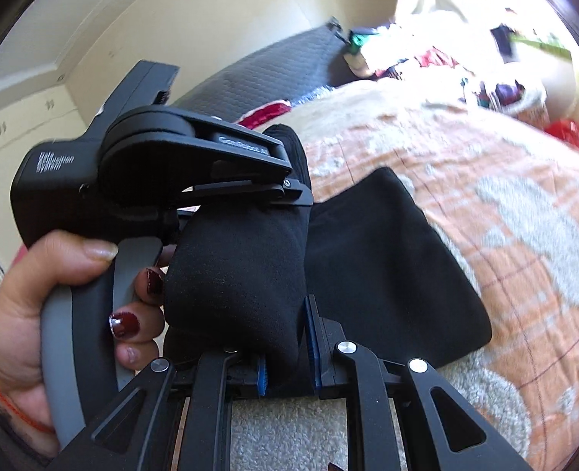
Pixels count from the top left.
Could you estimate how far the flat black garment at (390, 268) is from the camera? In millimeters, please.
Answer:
about 175 mm
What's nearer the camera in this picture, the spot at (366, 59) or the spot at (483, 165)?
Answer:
the spot at (483, 165)
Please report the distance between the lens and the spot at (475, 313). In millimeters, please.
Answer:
about 109 mm
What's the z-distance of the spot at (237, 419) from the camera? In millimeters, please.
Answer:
about 137 mm
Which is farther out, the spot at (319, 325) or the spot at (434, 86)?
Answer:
the spot at (434, 86)
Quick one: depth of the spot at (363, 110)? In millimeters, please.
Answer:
about 679 mm
